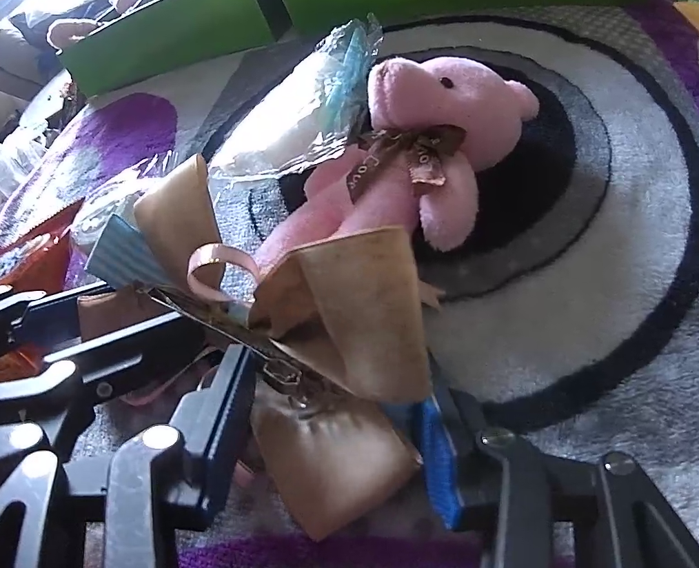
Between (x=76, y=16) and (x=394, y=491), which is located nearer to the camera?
(x=394, y=491)

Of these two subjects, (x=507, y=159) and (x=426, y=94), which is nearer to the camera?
(x=426, y=94)

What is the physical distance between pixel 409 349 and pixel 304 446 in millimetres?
42

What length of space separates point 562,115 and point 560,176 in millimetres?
40

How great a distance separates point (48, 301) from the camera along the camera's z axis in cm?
13.1

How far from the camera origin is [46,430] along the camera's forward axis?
0.08 metres

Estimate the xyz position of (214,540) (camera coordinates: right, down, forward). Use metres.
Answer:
(-0.039, 0.078, 0.106)

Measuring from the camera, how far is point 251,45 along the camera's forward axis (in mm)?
295

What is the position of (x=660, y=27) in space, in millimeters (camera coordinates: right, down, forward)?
(202, -156, 176)

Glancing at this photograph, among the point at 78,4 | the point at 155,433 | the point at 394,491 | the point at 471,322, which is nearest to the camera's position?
the point at 155,433

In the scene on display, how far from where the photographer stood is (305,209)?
0.469 feet

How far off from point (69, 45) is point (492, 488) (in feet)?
1.66

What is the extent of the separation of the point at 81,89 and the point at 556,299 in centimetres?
50.0

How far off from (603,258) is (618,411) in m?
0.05

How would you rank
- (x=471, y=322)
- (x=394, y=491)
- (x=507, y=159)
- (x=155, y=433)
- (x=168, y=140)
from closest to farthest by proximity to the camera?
(x=155, y=433) < (x=394, y=491) < (x=471, y=322) < (x=507, y=159) < (x=168, y=140)

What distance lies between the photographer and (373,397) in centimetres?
9.2

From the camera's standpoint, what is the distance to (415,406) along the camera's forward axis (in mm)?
97

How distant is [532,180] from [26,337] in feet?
0.66

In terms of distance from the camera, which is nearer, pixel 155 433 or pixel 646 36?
pixel 155 433

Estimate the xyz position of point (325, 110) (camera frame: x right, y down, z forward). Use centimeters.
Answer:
(-0.8, -6.2, 14.2)

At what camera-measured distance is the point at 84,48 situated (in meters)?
0.32

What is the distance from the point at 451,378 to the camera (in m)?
0.12

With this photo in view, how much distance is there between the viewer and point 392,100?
12.7cm
